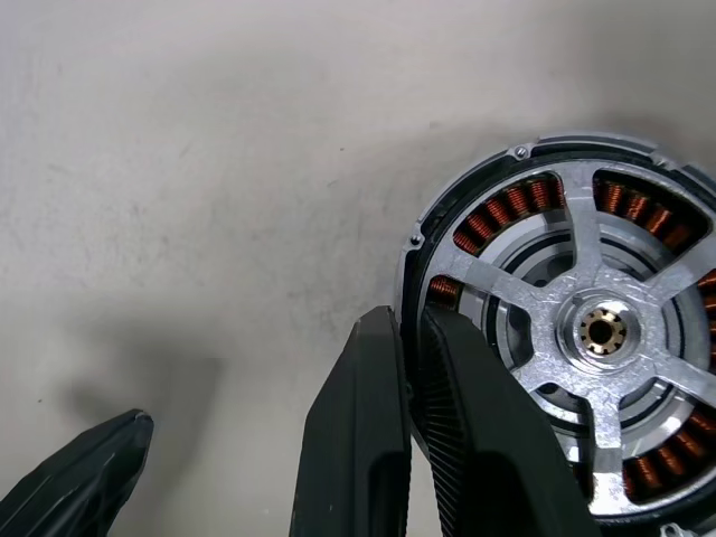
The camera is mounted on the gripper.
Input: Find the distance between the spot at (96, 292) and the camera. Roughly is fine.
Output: Approximately 192 mm
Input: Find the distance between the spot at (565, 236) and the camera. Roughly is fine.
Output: Approximately 95 mm
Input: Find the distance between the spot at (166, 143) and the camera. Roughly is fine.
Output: Approximately 192 mm
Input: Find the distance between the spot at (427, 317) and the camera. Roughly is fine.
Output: Approximately 83 mm
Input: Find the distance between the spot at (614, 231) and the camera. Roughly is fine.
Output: Approximately 94 mm
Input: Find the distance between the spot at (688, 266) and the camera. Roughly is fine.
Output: Approximately 86 mm
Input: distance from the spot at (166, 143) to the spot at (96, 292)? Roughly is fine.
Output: Approximately 72 mm
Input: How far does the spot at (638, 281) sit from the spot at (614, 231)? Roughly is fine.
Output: Approximately 13 mm
